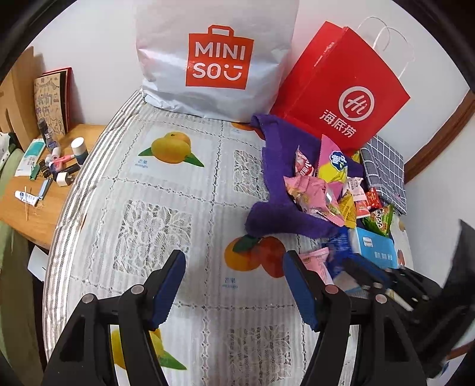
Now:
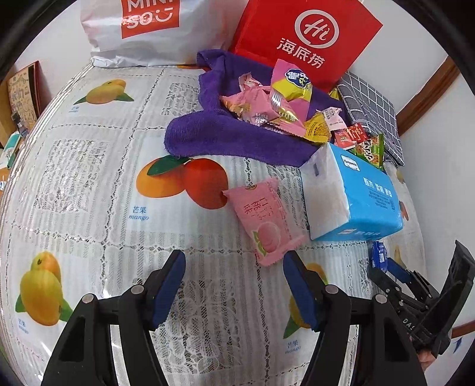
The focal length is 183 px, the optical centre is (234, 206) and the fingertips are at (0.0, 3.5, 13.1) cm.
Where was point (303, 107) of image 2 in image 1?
[339, 189]
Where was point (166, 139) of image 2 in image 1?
[248, 223]
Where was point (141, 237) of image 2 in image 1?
[232, 300]
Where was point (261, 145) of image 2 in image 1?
[312, 229]
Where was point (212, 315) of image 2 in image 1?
[276, 346]
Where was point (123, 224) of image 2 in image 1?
[219, 291]
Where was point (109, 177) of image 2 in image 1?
[199, 251]
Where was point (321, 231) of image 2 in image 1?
[345, 287]
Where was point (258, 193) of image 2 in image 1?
[310, 265]
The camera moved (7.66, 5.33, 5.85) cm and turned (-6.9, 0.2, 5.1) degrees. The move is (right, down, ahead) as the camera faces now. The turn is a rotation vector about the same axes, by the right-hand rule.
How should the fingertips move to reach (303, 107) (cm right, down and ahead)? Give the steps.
In image 1: (339, 189)
Lens distortion: too large to triangulate
Depth ≈ 20.3 cm
Right of the camera ≈ 9.0 cm
Down from the camera ≈ -13.0 cm
From the fingertips = (right, down, depth) − fingertips = (9.0, -13.0, 20.3) − (0.0, 3.5, 13.1) = (9.0, -16.5, 7.2) cm
Between the fingers? no
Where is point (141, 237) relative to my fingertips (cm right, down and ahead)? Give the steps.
In image 1: (232, 300)
Lens distortion: too large to triangulate
Depth ≈ 12.5 cm
Right of the camera ≈ -7.1 cm
Down from the camera ≈ 2.3 cm
From the fingertips = (right, down, depth) − fingertips = (-7.1, 2.3, 12.5) − (0.0, 3.5, 13.1) = (-7.1, -1.2, -0.6) cm
Between the fingers? no
